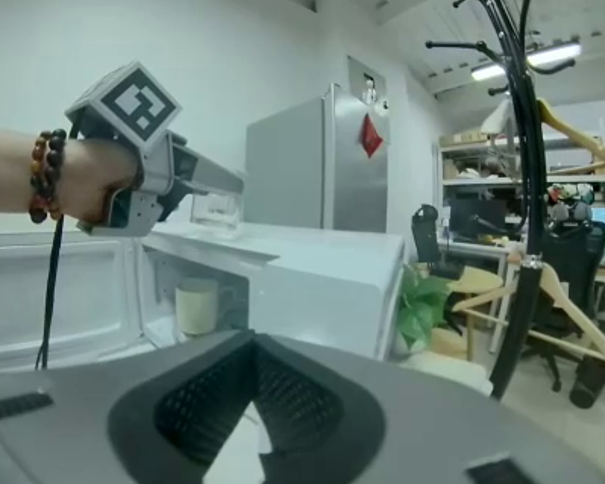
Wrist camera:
what depth is the spot at pixel (120, 126) at
Roughly is fine. Reply in plain English.

It's about 129 mm away.

what depth is the spot at pixel (257, 34) at
Roughly is fine. Reply in plain English.

It's about 1100 mm away.

what depth is the spot at pixel (240, 251) at
Roughly is fine. Reply in plain English.

It's about 245 mm away.

what depth is the spot at pixel (357, 40) at
Roughly is fine. Reply in plain English.

It's about 1411 mm away.

what depth is the spot at pixel (310, 23) at
Roughly is fine. Reply in plain English.

It's about 1357 mm away.

what depth is the spot at pixel (52, 187) at
Roughly is fine. Reply in plain English.

It's about 110 mm away.

Distance of the spot at pixel (52, 187) relative to the spot at pixel (120, 126)? Roughly is fine. Reply in plain English.

roughly 77 mm

